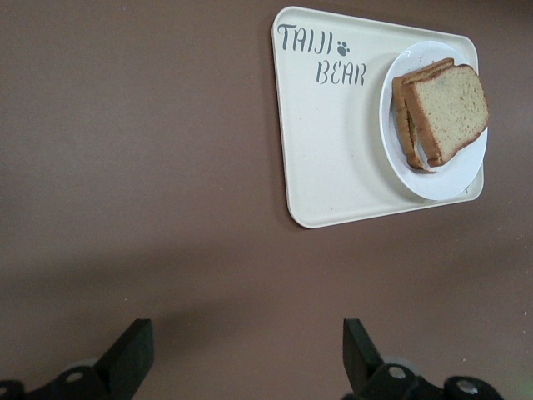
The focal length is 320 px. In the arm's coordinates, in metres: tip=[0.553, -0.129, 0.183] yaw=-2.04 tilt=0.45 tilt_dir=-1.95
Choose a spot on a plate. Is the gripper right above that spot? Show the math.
Plate: at (448, 179)
Going straight down, the gripper lands at: (181, 257)
Gap right in the image ~ 0.399 m
Gap up in the image ~ 0.077 m
Image right, in the arm's axes = (cos(yaw), sin(yaw)) = (cos(-2.04), sin(-2.04)) = (-0.452, -0.892)
Image up, in the arm's axes = (-sin(yaw), cos(yaw)) = (0.892, -0.452)
Move = gap right * image right + gap up * image up = 0.399 * (-0.452, -0.892) + 0.077 * (0.892, -0.452) = (-0.112, -0.391) m
Target = tip + move = (0.553, -0.129) + (-0.112, -0.391) = (0.441, -0.520) m
Length of the move = sqrt((-0.112)**2 + (-0.391)**2) = 0.407 m
Lined up (within 0.02 m)? 0.407 >= 0.02, so no
